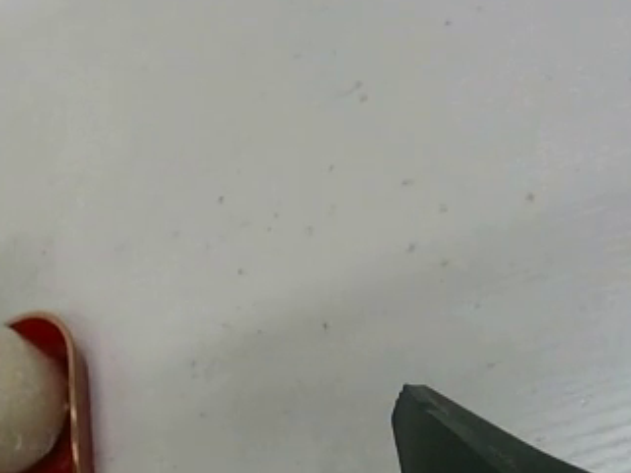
[INFO] depth to the surface at (464, 420): 0.123 metres.
[INFO] depth separation the surface at (323, 448) to the surface at (75, 50): 0.174 metres.
[INFO] lens-to-surface at (630, 252) distance: 0.272 metres.
[INFO] the surface at (476, 48) observed depth: 0.338 metres.
[INFO] the surface at (582, 287) distance from lens: 0.272 metres.
[INFO] distance from the surface at (476, 48) to the surface at (582, 287): 0.117 metres.
[INFO] the surface at (372, 340) distance to camera: 0.291 metres.
